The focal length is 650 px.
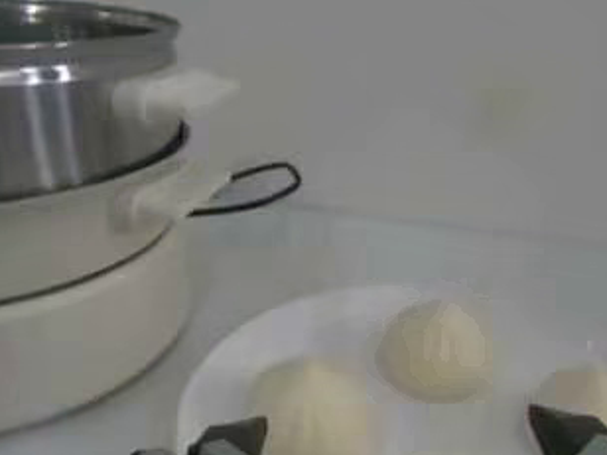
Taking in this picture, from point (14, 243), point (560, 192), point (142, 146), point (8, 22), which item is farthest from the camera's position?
point (560, 192)

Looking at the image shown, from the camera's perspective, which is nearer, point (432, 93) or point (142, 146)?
point (142, 146)

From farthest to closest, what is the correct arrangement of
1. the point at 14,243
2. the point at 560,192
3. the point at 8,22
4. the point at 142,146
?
the point at 560,192 > the point at 8,22 > the point at 142,146 > the point at 14,243

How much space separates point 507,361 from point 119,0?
0.55 metres

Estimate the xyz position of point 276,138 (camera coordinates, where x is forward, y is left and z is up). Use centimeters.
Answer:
(73.5, 2.7, 9.7)

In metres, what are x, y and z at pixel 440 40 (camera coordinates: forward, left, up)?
(0.652, -0.138, 0.187)

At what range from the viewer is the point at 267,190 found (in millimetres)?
749

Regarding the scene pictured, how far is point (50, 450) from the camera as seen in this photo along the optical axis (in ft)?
1.28

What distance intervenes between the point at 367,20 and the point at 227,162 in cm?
22.3

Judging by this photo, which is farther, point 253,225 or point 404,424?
point 253,225

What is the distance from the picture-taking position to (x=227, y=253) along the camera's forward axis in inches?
25.37

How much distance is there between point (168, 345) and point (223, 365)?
0.06 meters

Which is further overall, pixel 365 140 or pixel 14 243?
pixel 365 140

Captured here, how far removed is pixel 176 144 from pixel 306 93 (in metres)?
0.30

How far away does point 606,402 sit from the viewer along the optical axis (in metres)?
0.39

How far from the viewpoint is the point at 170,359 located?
0.48m

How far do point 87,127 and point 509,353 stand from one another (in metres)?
0.33

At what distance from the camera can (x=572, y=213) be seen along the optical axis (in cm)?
67.6

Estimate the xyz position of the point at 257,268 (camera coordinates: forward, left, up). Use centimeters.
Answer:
(61.4, 4.1, -3.9)

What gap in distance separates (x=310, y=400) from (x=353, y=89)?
40.4cm

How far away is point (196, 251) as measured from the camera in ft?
2.13

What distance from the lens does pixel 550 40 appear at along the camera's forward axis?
2.046ft

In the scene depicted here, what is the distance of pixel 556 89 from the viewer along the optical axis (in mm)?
638
